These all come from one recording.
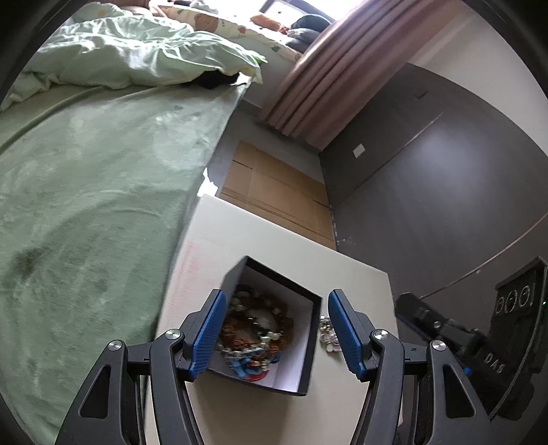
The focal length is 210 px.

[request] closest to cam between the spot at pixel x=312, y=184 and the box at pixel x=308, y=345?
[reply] The box at pixel x=308, y=345
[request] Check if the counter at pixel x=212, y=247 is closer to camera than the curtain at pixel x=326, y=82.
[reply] Yes
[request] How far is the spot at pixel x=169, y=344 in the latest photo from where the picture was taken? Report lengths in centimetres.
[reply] 6.7 centimetres
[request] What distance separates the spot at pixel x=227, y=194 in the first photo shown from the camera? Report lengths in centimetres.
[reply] 92.4 centimetres
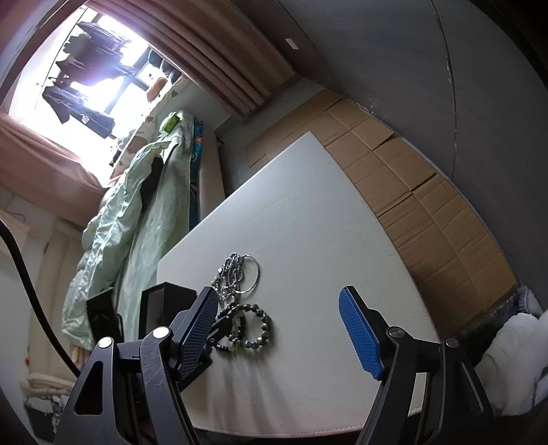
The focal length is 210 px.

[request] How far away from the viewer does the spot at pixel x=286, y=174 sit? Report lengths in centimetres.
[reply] 28.5 centimetres
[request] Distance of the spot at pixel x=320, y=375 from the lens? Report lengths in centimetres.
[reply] 16.0 centimetres
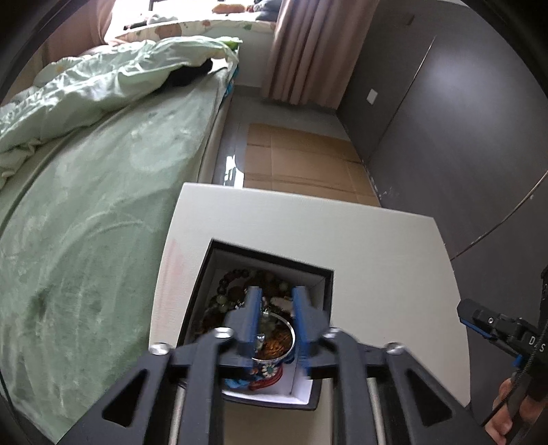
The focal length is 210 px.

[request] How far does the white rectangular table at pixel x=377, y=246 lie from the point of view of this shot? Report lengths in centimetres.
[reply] 26.3 centimetres
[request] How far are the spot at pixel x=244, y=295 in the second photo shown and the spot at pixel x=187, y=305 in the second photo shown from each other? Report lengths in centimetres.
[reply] 11.2 centimetres
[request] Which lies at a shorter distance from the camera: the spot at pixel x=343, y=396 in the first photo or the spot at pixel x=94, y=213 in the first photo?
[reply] The spot at pixel x=94, y=213 in the first photo
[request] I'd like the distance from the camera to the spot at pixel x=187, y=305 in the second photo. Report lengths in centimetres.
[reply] 29.3 centimetres
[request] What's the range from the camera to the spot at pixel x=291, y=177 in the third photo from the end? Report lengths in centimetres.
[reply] 128.0 centimetres
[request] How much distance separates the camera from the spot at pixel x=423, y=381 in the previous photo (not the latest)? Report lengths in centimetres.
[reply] 10.6 centimetres
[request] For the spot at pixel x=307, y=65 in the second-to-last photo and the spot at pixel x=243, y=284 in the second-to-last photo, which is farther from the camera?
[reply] The spot at pixel x=307, y=65 in the second-to-last photo
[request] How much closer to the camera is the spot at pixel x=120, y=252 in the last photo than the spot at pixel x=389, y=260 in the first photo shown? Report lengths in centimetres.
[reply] 62.7 centimetres
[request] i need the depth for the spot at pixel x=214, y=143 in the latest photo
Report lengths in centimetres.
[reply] 65.2 centimetres
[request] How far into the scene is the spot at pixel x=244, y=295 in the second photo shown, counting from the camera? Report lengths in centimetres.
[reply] 25.3 centimetres
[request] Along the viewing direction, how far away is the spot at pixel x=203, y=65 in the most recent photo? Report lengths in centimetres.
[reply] 44.9 centimetres
